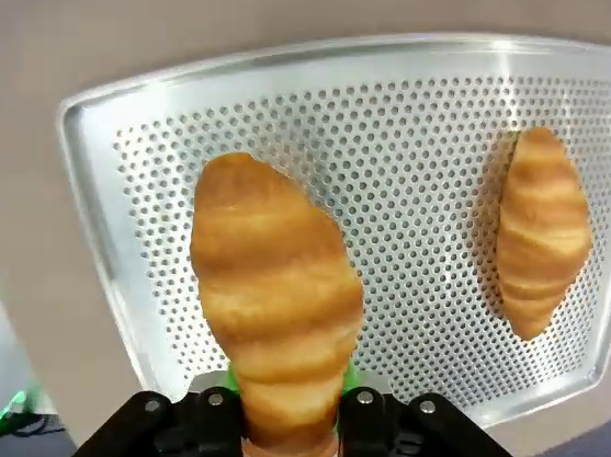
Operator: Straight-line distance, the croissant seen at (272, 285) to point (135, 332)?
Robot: Approx. 0.201 metres
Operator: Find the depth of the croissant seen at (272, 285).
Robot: Approx. 0.096 metres
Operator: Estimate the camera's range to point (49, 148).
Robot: Approx. 0.214 metres
